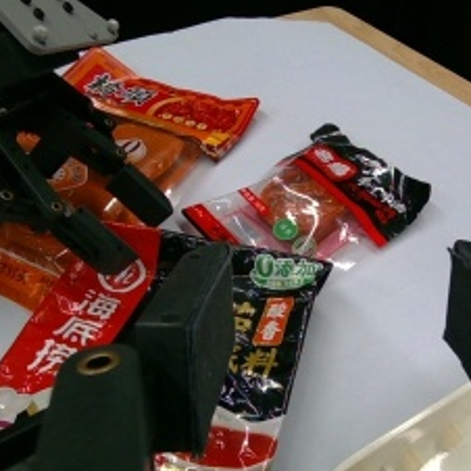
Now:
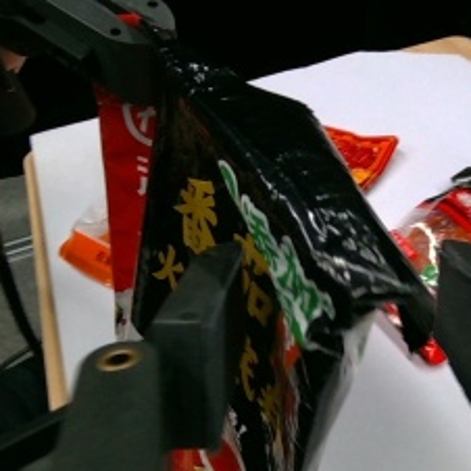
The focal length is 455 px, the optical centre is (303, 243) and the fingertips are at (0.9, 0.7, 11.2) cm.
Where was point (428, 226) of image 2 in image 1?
[284, 181]
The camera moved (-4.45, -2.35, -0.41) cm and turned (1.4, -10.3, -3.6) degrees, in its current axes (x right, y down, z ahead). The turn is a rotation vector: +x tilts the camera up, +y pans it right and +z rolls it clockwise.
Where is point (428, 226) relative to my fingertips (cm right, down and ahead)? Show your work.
Match in image 1: (284, 181)
Lens distortion: small
With the camera's turn undone = (284, 181) rotated by (-1.4, 10.3, 3.6) degrees = (370, 193)
Disparity in x = 370 − 428 = -58 px
Pixels from centre = 370 − 303 = 67 px
Depth = (focal length × move right − pixels from centre × move ahead) ÷ disparity = (455 × (-4.45) − 67 × (-0.41)) ÷ (-58) = (-2024.75 − (-27.47)) ÷ (-58) = -1997.28 ÷ (-58) = 34.4 cm
Right of the camera = (x − centre x) × depth ÷ focal length = (428 − 303) × 34.4 ÷ 455 = 9.5 cm
Down from the camera = (y − centre y) × depth ÷ focal length = (226 − 243) × 34.4 ÷ 455 = -1.3 cm
From the fingertips = (right, down, depth) − fingertips = (9.5, -1.3, 34.4) − (0.9, 0.7, 11.2) = (8.6, -2.0, 23.2) cm
Is that point where the fingertips would close? no
